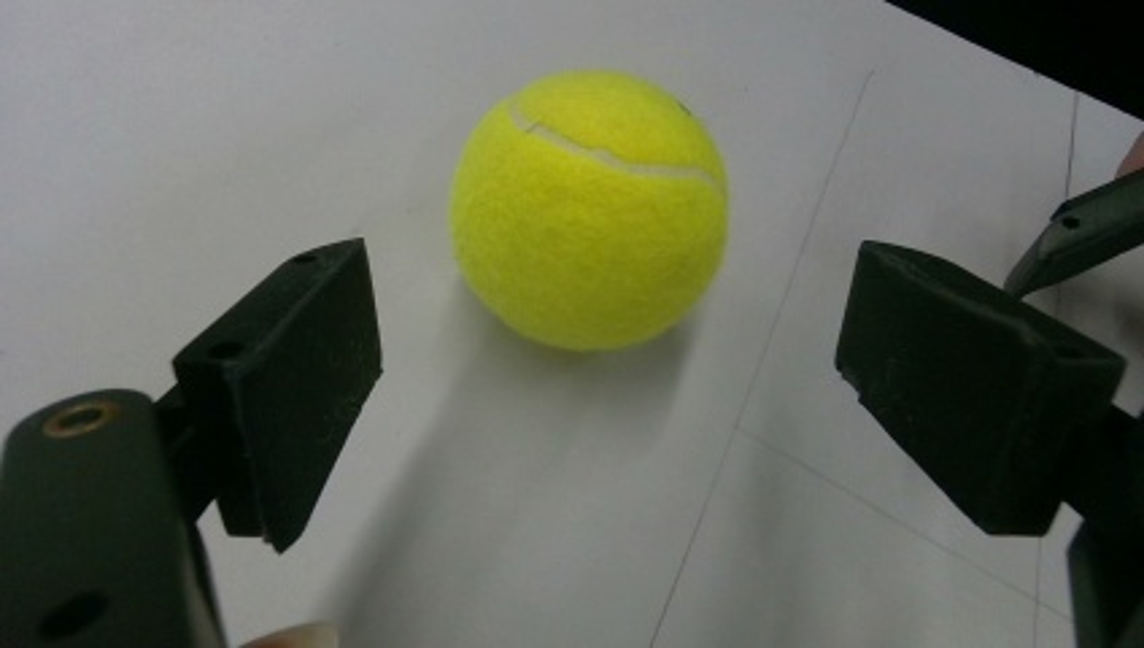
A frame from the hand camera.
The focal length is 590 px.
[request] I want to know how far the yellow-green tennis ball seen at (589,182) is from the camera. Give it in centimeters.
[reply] 11.1
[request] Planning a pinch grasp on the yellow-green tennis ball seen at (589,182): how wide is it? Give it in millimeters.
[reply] 60
